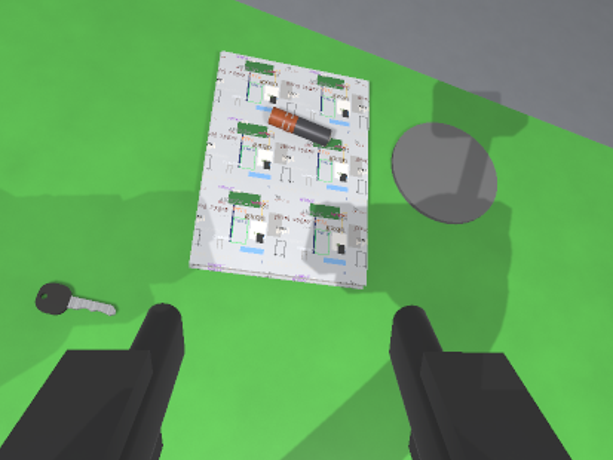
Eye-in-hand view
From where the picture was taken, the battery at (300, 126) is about 39.1 cm away.
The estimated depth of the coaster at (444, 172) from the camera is 43.0 cm.
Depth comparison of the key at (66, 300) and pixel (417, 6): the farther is pixel (417, 6).
